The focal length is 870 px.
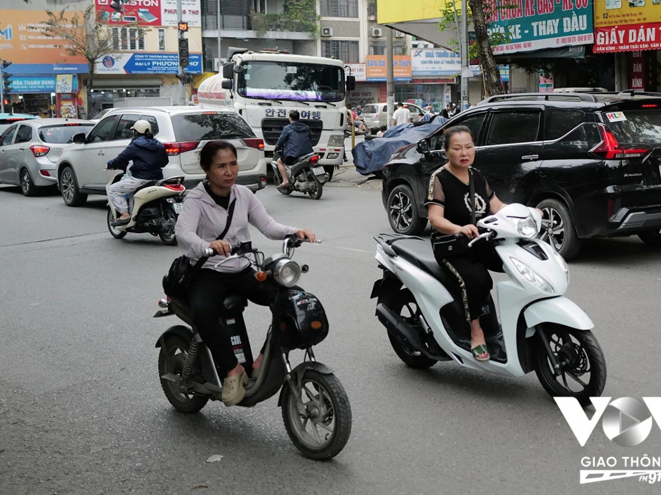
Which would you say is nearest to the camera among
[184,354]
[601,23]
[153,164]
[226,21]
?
[184,354]

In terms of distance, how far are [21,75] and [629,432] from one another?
51755 mm

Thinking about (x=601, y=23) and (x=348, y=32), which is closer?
(x=601, y=23)

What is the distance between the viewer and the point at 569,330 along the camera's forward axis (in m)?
4.71

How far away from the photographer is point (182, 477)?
4.25m

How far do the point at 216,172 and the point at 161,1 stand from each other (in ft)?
176

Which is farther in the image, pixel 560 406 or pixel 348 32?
pixel 348 32

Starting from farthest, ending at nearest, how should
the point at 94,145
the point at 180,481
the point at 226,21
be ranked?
the point at 226,21 > the point at 94,145 > the point at 180,481

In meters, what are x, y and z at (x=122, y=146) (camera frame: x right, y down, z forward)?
(-3.47, -1.69, 14.58)

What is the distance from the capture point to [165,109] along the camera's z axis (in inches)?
549

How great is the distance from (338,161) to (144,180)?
8.95m

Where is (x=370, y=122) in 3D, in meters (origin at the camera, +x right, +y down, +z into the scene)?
(2.14, -6.70, 46.69)

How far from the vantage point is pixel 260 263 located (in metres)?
4.66

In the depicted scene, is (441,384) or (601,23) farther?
(601,23)

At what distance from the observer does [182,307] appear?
4.80 meters

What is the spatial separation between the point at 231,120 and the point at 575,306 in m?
10.4

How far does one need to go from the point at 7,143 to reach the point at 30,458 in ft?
54.9

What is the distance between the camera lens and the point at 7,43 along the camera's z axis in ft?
166

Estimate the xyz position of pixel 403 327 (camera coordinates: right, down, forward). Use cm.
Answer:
(47, 51, 557)

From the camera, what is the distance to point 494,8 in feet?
67.3

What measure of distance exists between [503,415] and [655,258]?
17.0 feet

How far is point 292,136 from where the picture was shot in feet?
54.1

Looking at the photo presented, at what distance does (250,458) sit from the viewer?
14.6 feet
